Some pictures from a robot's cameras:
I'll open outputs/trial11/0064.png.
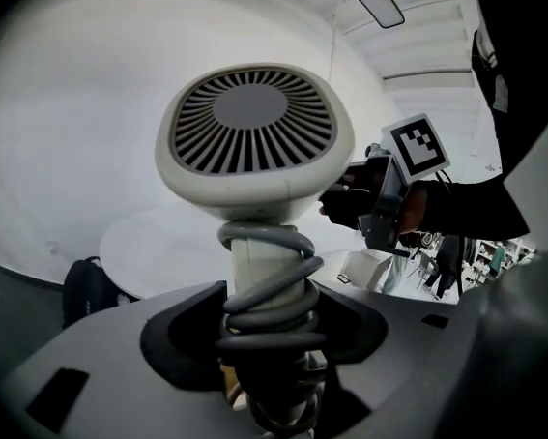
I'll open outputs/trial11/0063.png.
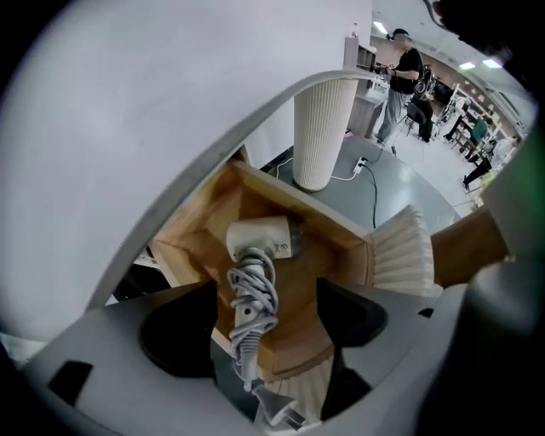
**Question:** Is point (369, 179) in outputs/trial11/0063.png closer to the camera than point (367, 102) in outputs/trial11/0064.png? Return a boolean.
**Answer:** True

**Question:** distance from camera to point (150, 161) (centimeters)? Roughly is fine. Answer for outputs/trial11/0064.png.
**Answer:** 49 centimetres.

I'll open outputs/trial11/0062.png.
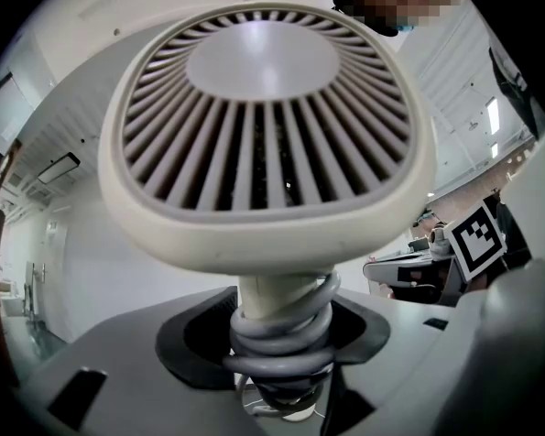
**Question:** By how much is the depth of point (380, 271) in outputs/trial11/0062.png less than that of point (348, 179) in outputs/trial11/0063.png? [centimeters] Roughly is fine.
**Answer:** 67 centimetres.

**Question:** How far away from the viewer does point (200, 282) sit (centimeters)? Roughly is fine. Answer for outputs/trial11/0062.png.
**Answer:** 93 centimetres.

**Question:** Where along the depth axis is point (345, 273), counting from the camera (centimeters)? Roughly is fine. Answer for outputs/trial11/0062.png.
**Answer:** 113 centimetres.

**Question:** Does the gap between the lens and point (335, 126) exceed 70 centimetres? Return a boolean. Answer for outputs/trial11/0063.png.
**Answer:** False

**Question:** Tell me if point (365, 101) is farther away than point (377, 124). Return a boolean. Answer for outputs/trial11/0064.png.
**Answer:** False

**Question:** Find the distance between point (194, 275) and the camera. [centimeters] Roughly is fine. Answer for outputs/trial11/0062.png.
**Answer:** 95 centimetres.

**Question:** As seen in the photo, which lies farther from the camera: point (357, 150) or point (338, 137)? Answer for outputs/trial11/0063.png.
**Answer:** Point (357, 150).

